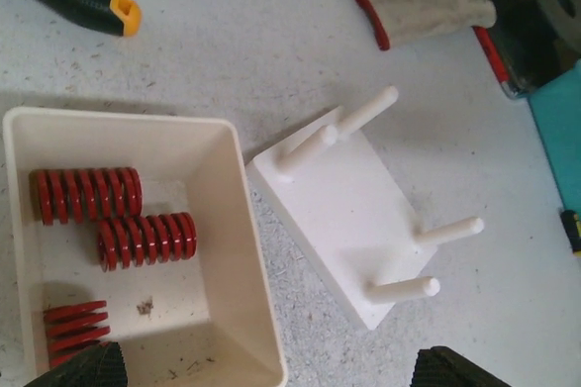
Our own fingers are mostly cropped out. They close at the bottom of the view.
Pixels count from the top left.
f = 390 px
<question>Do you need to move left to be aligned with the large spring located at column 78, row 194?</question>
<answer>yes</answer>
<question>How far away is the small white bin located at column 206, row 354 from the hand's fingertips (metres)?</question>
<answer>0.157 m</answer>
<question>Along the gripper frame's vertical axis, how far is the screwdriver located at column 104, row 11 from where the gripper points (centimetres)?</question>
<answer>up by 9.4 cm</answer>
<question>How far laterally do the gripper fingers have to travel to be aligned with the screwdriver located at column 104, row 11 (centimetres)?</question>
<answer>left by 11.0 cm</answer>
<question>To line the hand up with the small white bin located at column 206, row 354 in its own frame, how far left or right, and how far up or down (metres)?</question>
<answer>left by 0.042 m, then down by 0.101 m</answer>
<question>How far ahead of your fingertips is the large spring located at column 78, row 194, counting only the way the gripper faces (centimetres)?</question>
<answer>11.9 cm</answer>
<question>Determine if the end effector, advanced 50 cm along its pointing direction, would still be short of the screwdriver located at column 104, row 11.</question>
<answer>no</answer>
